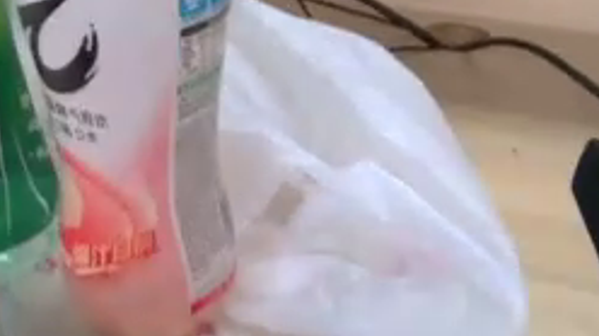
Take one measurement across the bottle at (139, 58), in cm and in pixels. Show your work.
Real span ≈ 5.4 cm
Opposite edges: (33, 59), (221, 58)
Span in the image = √((221 - 33)² + (59 - 58)²) = 188 px
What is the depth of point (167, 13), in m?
0.21
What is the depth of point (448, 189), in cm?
27.8
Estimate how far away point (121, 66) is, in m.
0.21
